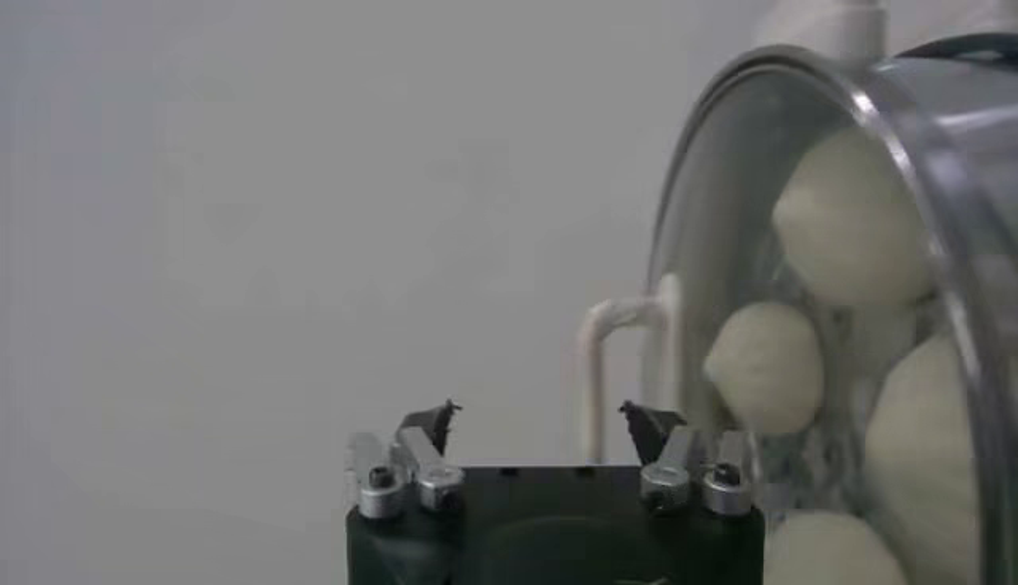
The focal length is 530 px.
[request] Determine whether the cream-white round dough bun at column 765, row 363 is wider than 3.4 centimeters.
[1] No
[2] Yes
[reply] [2]
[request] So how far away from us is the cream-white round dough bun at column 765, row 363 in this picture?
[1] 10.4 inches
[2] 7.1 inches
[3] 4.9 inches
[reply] [1]
